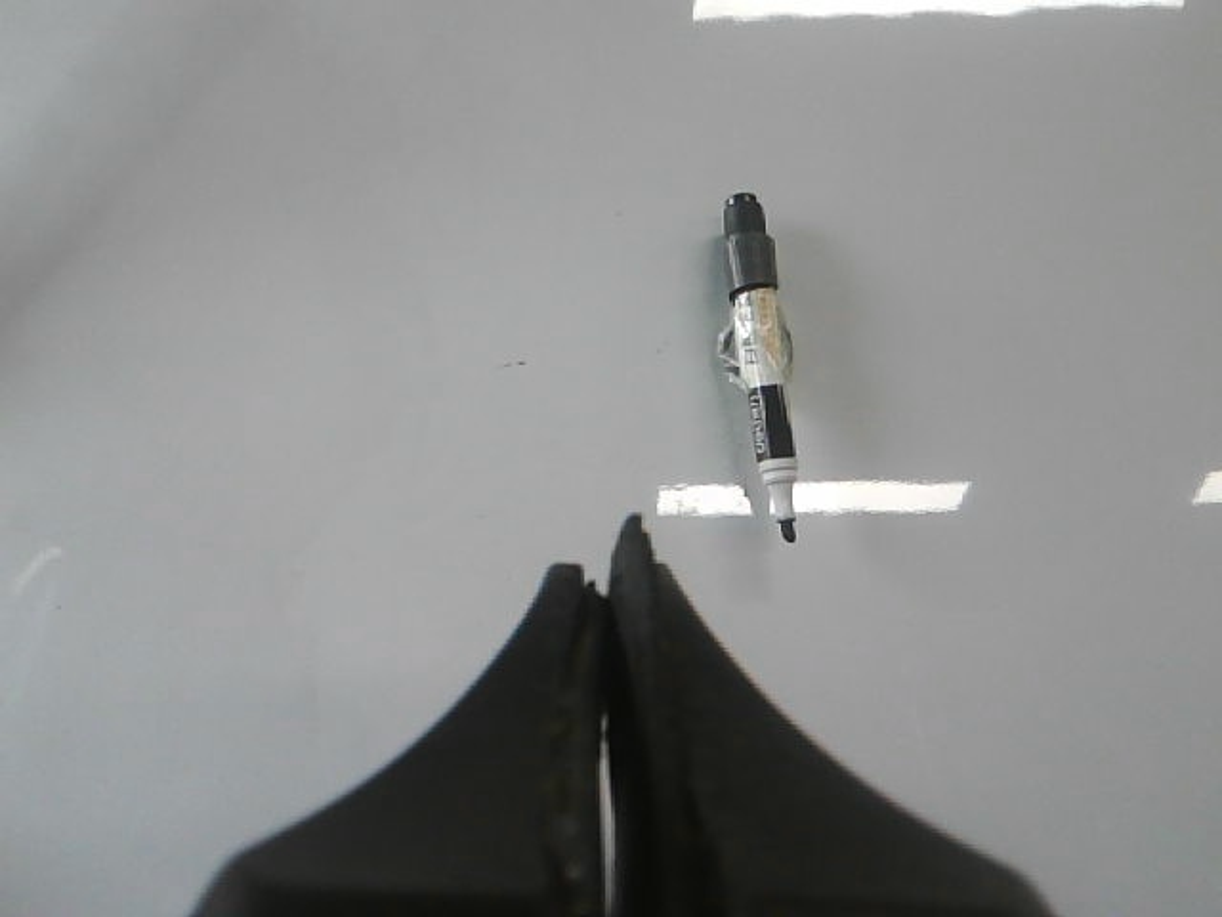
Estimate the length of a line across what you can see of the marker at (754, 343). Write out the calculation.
Physical span ≈ 13.6 cm
Edges: (731, 196), (787, 541)
Span in the image = √((787 − 731)² + (541 − 196)²) = 350 px
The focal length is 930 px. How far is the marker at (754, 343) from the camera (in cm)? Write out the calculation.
Distance from the camera = focal length × physical span ÷ span in the image = 930 × 13.6 ÷ 350 = 36.1 cm
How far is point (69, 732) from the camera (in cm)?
35.0
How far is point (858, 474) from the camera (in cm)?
37.2
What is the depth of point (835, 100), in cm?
39.9
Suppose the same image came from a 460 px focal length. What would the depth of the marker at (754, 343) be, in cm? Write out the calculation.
Distance from the camera = focal length × physical span ÷ span in the image = 460 × 13.6 ÷ 350 = 17.9 cm
